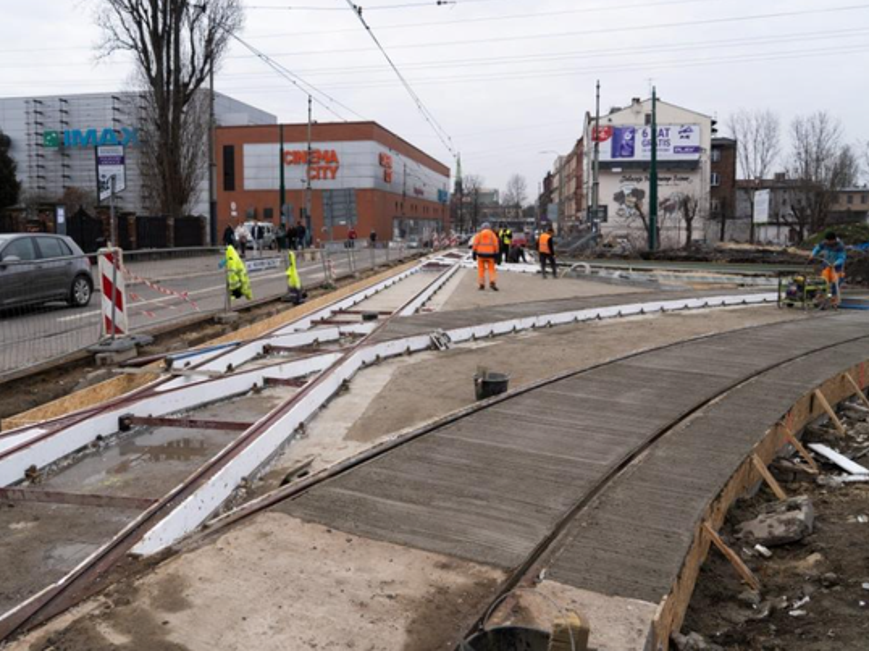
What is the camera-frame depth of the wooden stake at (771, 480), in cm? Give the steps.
Edge pixels: (752, 455), (784, 499)
Actual size across the view ≈ 42.5 cm
Size in pixels = √((784 − 752)² + (499 − 455)²) = 54 px
Focal length ≈ 740 px
Depth = focal length × actual size / size in pixels = 740 × 42.5 / 54 = 582.4 cm
